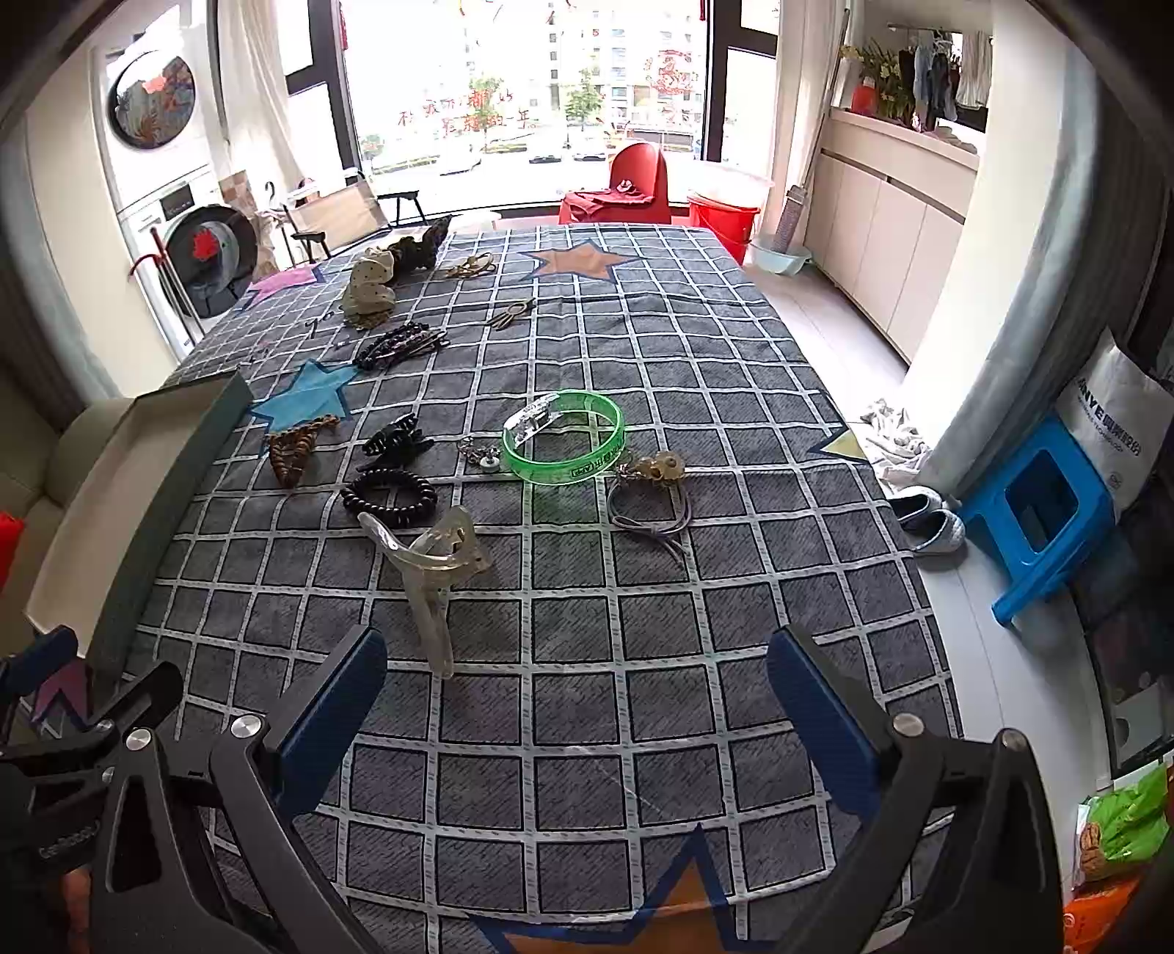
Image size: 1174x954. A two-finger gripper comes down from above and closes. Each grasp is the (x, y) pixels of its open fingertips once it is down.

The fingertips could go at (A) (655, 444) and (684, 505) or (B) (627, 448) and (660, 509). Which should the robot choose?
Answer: A

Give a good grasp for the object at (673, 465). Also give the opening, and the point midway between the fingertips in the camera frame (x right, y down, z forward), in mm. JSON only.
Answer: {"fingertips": [[627, 509], [696, 450]], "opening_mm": 66, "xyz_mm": [53, -14, 264]}

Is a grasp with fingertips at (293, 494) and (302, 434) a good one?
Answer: Yes

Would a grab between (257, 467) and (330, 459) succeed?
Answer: Yes

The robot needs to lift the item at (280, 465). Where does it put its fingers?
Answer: [[255, 477], [335, 448]]

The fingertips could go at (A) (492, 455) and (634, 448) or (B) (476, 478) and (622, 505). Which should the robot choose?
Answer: A

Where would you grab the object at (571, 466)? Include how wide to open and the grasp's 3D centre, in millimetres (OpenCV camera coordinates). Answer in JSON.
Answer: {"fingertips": [[491, 449], [635, 440]], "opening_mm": 90, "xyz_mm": [-7, -36, 279]}

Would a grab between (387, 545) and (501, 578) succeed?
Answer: No

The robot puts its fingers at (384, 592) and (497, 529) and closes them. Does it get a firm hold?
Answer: Yes

